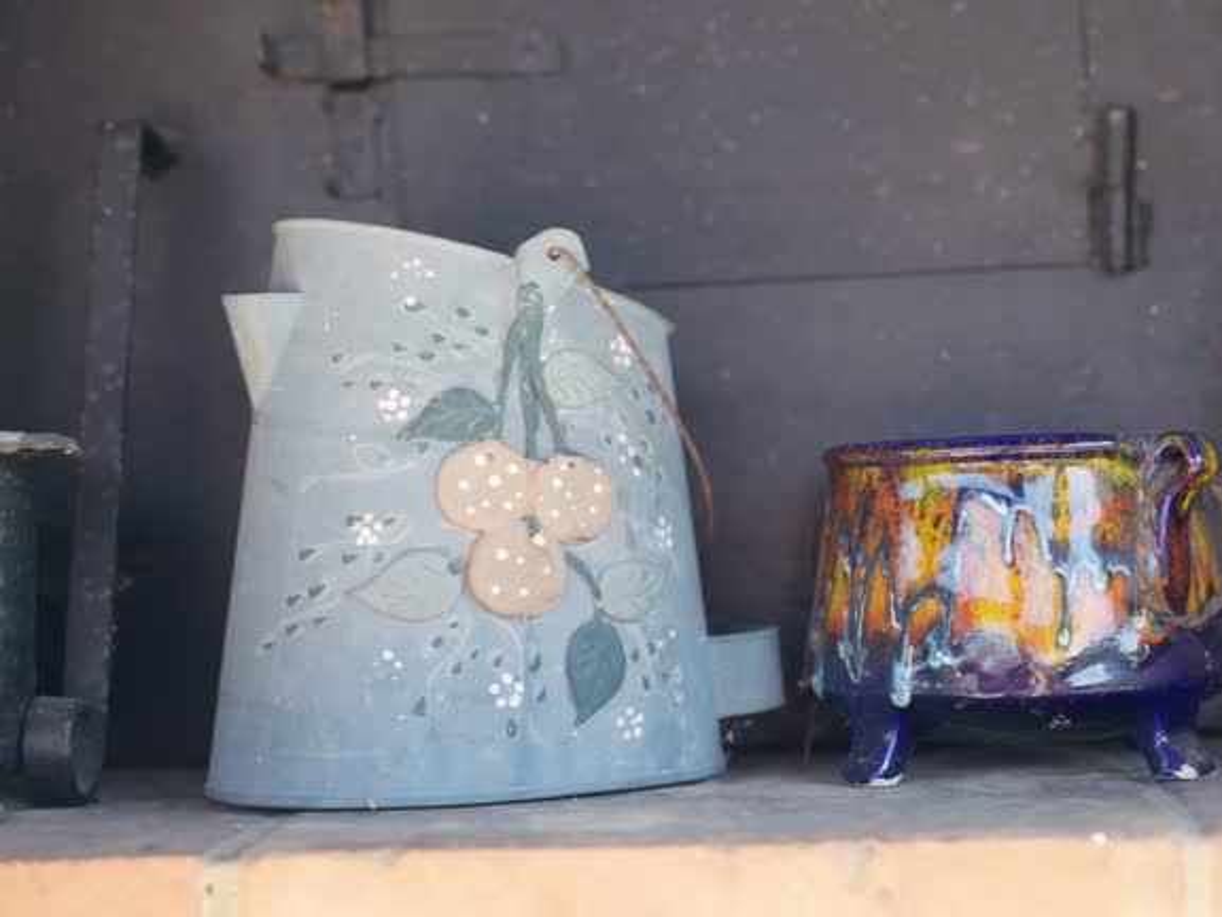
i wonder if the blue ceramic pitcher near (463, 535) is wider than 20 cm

Yes.

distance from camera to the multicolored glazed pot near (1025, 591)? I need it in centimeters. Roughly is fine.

Approximately 111 cm.

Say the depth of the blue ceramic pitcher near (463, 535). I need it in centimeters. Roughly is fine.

Approximately 110 cm.

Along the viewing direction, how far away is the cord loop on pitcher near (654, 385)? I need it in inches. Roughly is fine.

Approximately 46 in.

